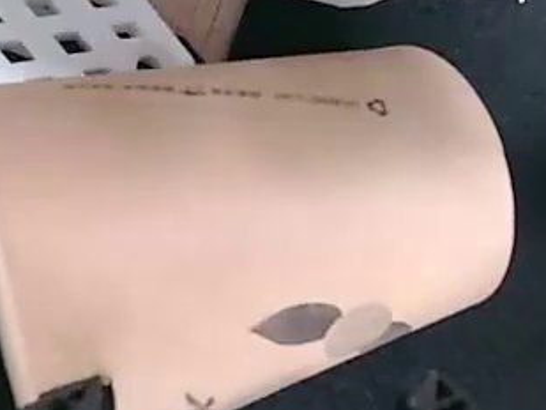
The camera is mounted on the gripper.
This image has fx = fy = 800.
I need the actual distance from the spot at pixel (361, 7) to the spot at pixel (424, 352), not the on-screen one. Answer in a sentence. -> The straight-line distance between the spot at pixel (361, 7) and the spot at pixel (424, 352) is 77 millimetres.
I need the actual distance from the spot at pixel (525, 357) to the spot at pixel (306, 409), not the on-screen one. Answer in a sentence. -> The straight-line distance between the spot at pixel (525, 357) and the spot at pixel (306, 409) is 52 millimetres.
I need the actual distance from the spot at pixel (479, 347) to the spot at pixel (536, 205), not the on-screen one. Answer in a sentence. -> The straight-line distance between the spot at pixel (479, 347) and the spot at pixel (536, 205) is 34 millimetres.
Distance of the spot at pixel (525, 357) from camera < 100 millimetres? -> No.
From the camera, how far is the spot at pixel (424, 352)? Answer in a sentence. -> In camera coordinates, the spot at pixel (424, 352) has a depth of 186 millimetres.
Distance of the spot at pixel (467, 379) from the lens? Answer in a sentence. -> The camera sees the spot at pixel (467, 379) at a depth of 192 millimetres.
